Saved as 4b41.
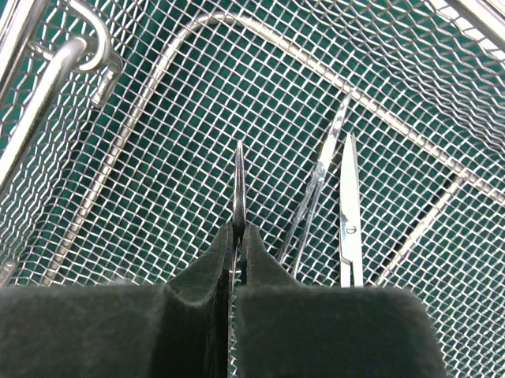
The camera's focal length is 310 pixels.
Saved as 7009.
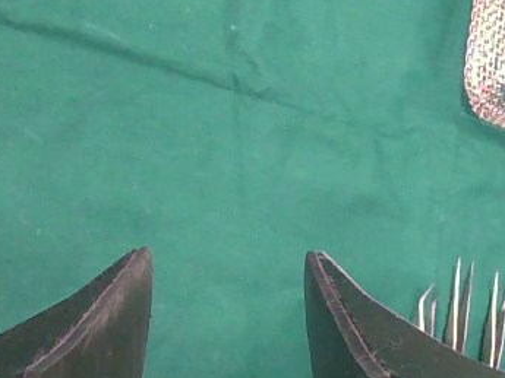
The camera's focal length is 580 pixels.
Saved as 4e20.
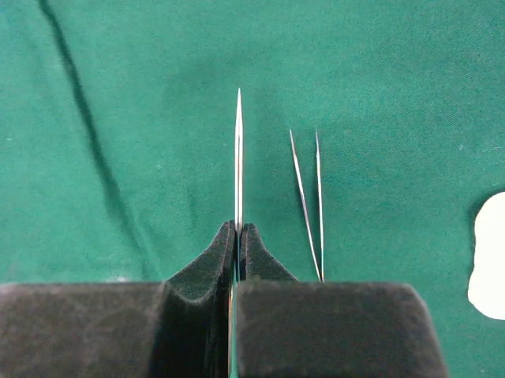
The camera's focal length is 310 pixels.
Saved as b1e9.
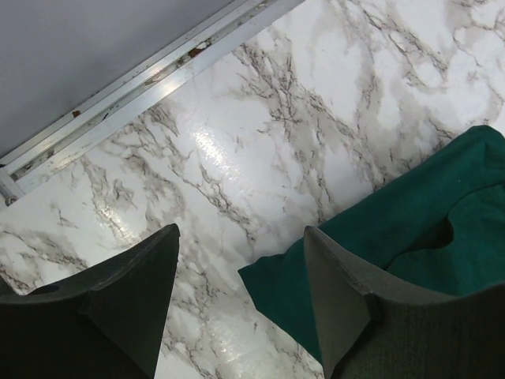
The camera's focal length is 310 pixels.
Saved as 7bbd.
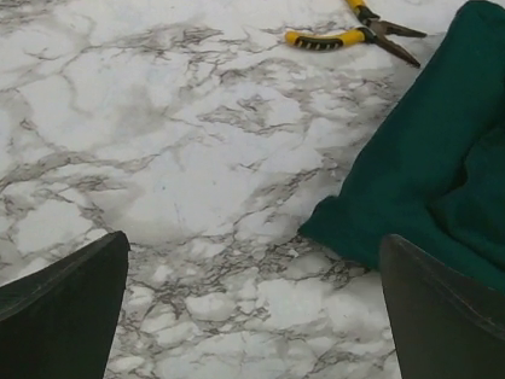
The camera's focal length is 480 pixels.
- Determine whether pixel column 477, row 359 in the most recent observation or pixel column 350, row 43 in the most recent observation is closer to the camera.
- Pixel column 477, row 359 in the most recent observation
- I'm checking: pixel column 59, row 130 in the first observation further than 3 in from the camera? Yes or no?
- Yes
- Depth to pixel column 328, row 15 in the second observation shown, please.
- Approx. 13.4 in
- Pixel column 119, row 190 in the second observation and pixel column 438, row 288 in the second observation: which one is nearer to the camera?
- Pixel column 119, row 190 in the second observation
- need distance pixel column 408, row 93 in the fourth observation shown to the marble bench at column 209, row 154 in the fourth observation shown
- Approx. 9.9 in
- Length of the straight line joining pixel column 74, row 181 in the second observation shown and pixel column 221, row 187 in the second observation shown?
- Approx. 3.1 in
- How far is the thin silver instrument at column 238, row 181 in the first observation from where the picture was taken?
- Approx. 5.6 in
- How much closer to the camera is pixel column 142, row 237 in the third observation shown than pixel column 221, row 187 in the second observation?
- 4.7 in
